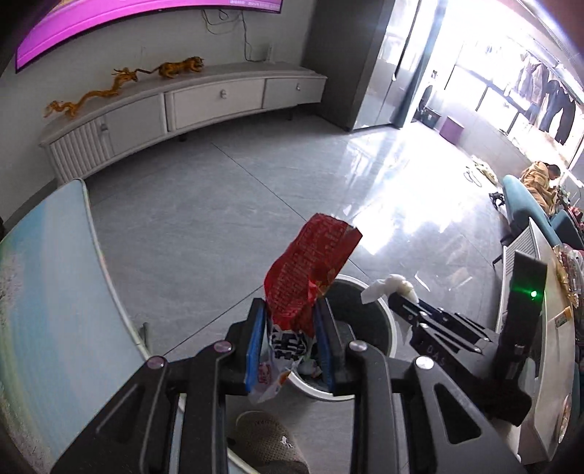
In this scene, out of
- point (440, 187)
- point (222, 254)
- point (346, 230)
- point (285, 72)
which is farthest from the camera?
point (440, 187)

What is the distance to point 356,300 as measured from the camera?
0.459 meters

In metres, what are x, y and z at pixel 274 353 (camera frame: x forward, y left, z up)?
(0.106, 0.007, -0.055)

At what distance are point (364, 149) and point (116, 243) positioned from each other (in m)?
1.544

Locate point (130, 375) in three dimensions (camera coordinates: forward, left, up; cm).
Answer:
(12.3, 12.7, -10.4)

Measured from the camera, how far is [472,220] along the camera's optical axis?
126.2 centimetres

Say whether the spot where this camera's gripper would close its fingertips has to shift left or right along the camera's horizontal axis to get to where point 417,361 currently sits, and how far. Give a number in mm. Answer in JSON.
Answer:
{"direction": "right", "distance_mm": 48}

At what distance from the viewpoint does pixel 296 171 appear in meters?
1.076

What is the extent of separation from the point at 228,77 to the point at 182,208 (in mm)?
728

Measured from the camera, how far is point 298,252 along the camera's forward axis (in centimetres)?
13.4

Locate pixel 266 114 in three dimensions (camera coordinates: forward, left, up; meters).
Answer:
(1.445, 0.165, 0.964)

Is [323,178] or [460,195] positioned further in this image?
[460,195]

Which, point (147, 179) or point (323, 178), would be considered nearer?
point (147, 179)

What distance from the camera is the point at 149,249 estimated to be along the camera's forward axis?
0.678 m

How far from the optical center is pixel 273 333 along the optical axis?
10.9 cm

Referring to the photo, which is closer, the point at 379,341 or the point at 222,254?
the point at 379,341

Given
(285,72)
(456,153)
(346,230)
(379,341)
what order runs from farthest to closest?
(456,153)
(285,72)
(379,341)
(346,230)

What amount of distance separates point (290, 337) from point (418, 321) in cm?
12.0

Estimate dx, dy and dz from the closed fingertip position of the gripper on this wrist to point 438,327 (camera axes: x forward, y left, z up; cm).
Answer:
(0.8, -11.8, -2.9)

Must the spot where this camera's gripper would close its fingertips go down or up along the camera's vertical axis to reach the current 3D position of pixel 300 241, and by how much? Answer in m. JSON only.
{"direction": "up", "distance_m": 0.037}

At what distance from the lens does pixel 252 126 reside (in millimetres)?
1292

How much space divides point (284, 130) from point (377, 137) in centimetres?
84.0

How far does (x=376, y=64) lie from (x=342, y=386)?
169.6 cm

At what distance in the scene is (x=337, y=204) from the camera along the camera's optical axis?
99.0 cm

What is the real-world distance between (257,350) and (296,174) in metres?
1.054

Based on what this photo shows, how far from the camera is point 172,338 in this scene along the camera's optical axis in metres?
0.531

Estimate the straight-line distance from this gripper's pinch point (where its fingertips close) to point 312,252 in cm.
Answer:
3.4
